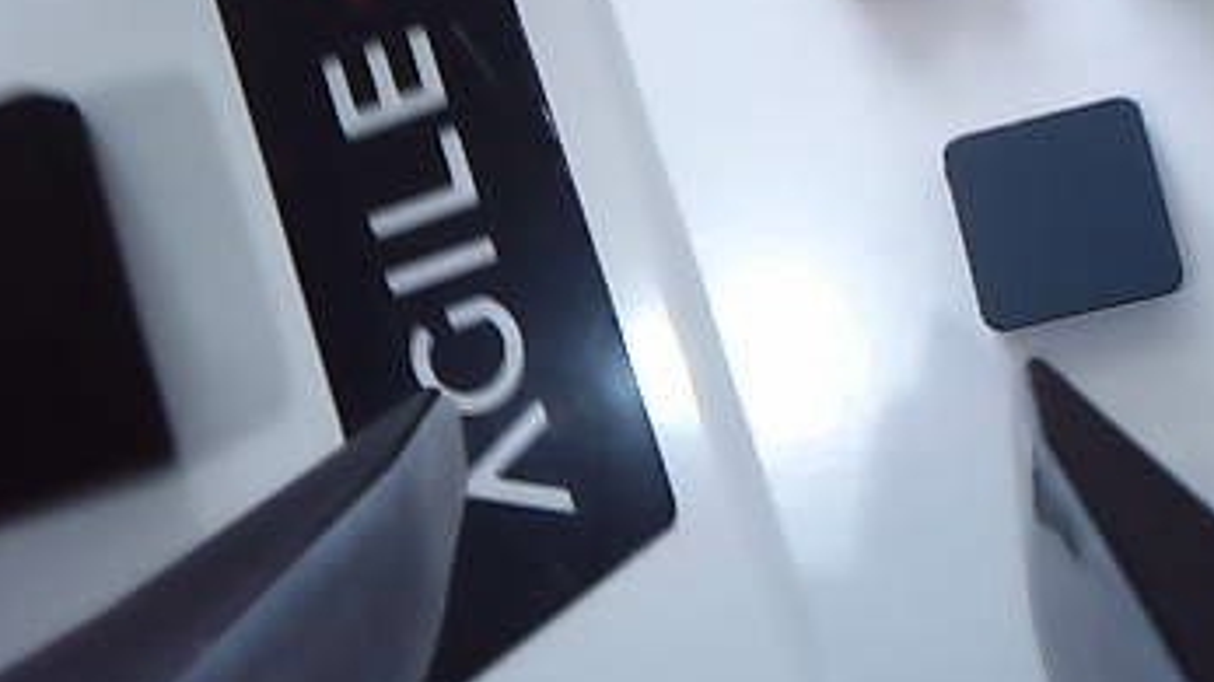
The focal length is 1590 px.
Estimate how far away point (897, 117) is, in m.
0.242
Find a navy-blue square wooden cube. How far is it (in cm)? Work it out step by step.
Location: (1061, 204)
Endpoints: (963, 240), (1159, 190)
Apparent span = √((1159 − 963)² + (240 − 190)²) = 202 px
Real span ≈ 2.8 cm
Distance from the camera = focal length × real span / apparent span = 1590 × 2.8 / 202 = 22.0 cm
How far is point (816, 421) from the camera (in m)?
0.242
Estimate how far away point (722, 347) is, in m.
0.249
